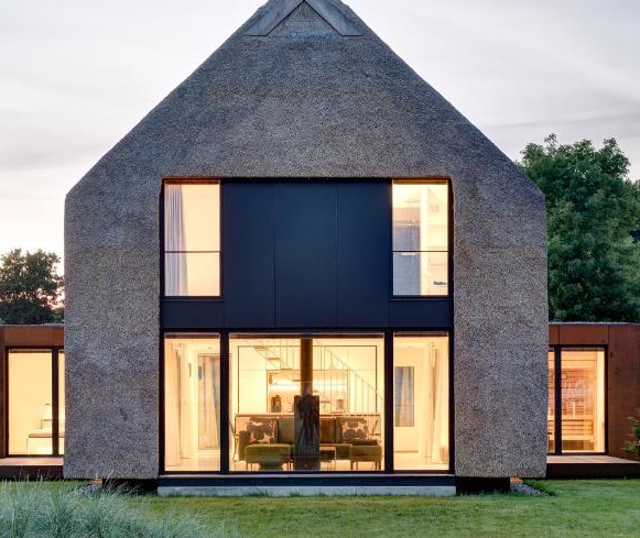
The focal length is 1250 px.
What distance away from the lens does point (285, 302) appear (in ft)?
64.5

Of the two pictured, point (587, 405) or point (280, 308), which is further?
point (587, 405)

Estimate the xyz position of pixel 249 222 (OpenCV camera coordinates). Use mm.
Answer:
(-1113, -730, 19785)

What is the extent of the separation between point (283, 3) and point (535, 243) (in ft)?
18.6

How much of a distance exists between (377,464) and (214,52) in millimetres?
7062

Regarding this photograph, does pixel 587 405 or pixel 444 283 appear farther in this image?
pixel 587 405

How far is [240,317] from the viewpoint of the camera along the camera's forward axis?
19.6m

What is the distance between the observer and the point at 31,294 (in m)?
63.1

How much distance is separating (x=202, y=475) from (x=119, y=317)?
280 cm

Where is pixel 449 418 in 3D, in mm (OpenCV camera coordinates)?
(2047, 2359, 19682)

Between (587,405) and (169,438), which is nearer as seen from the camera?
(169,438)

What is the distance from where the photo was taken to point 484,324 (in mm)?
19626

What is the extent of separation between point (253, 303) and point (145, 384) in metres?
2.11

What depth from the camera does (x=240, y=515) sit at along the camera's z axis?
55.1 feet

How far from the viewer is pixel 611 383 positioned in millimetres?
24267

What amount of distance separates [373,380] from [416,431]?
107cm

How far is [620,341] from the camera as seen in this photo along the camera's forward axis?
79.9 ft

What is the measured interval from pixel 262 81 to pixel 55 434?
8.64 m

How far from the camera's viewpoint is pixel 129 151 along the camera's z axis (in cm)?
1966

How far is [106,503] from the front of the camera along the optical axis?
12.2 m

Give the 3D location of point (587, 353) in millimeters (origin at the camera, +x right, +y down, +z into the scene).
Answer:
(5228, 1658, 24482)
